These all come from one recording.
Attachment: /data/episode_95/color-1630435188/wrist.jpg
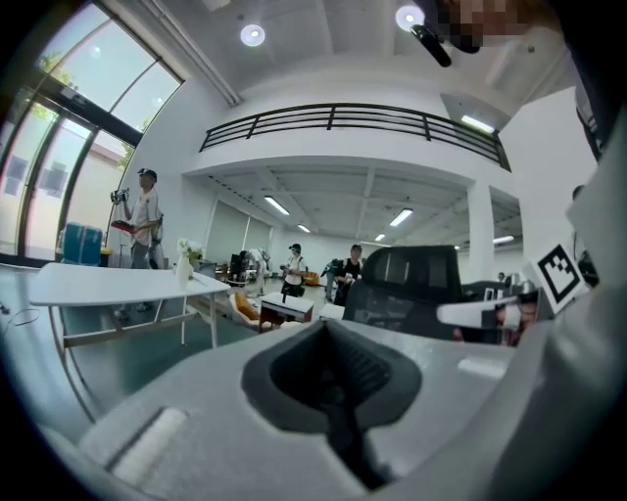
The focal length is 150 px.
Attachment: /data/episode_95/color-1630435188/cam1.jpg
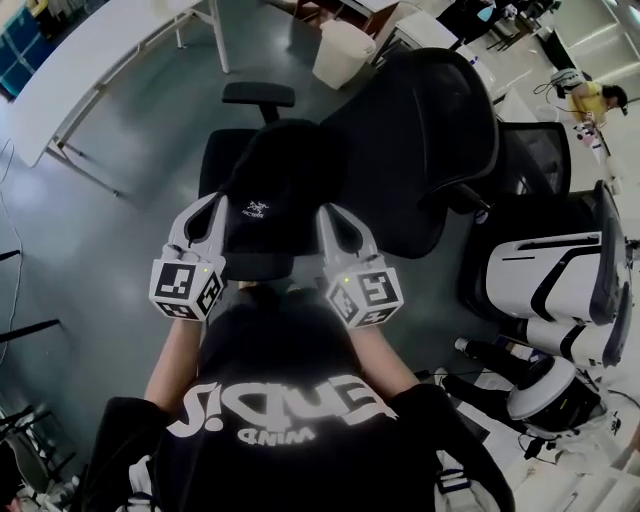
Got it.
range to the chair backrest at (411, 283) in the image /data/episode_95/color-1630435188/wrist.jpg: 1.3 ft
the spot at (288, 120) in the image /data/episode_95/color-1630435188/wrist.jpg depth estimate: 6.9 ft
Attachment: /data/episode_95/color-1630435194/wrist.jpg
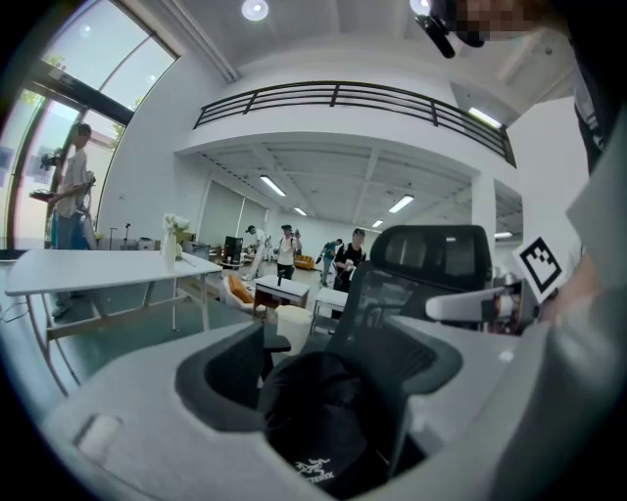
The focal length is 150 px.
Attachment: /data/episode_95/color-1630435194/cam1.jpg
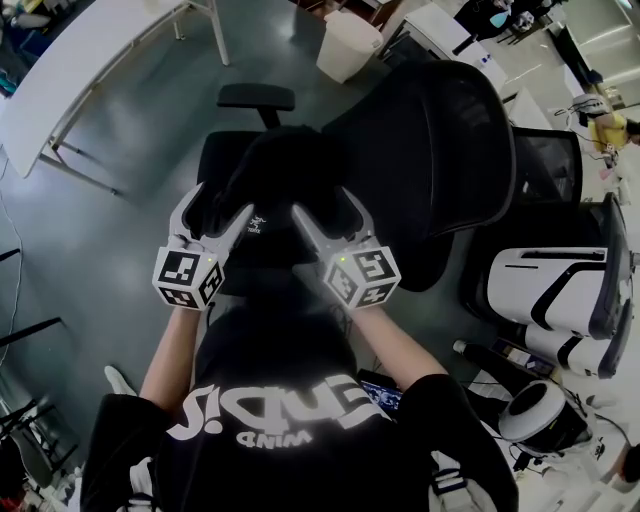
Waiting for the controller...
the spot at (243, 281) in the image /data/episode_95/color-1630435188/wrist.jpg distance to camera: 12.2 ft
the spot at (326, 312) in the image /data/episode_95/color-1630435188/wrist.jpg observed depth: 5.2 ft
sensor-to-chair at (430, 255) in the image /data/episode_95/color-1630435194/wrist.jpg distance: 1.1 ft
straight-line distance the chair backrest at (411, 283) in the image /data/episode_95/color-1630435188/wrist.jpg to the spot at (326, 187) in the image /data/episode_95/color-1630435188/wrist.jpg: 9.9 ft
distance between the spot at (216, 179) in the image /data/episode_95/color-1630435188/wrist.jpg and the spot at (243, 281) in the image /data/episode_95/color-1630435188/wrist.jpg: 9.3 ft
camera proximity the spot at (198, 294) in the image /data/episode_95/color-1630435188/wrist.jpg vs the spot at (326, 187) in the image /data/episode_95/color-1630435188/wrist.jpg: The spot at (198, 294) in the image /data/episode_95/color-1630435188/wrist.jpg
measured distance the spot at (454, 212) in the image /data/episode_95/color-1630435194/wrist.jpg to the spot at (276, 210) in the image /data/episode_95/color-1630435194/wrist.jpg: 19.3 ft
